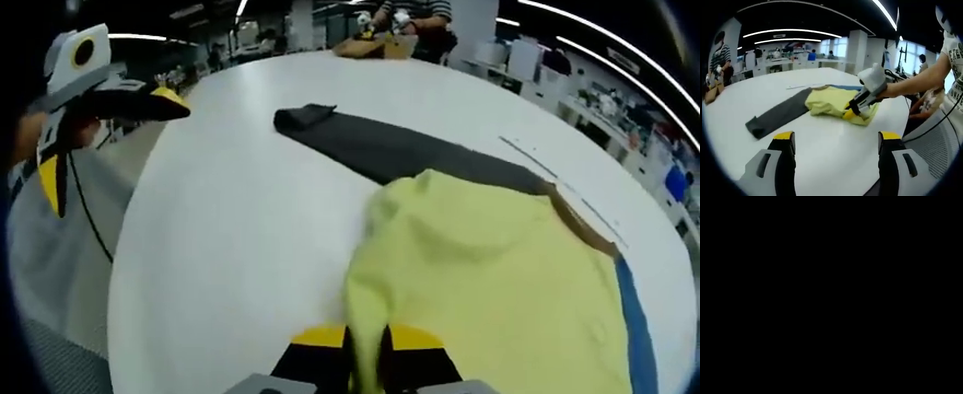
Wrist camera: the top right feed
farther from camera: the white table seen at (824, 159) than the blue template seen at (849, 87)? No
farther from camera: the point at (876, 161) than the point at (784, 48)? No
farther from camera: the point at (802, 56) than the point at (767, 138)? Yes
farther from camera: the point at (837, 137) than the point at (798, 57)? No
Distance of the point at (788, 105) from the lens? Roughly is fine. Don't use digits. Three hundred twenty-two millimetres
how far the blue template seen at (849, 87) from the white table seen at (824, 159)
Roughly is fine. Don't use digits. Four hundred seventy-eight millimetres
Please determine how far apart the point at (802, 56) and the point at (788, 105) are. Roughly is fine. Don't use digits. Two thousand three hundred thirty-nine millimetres
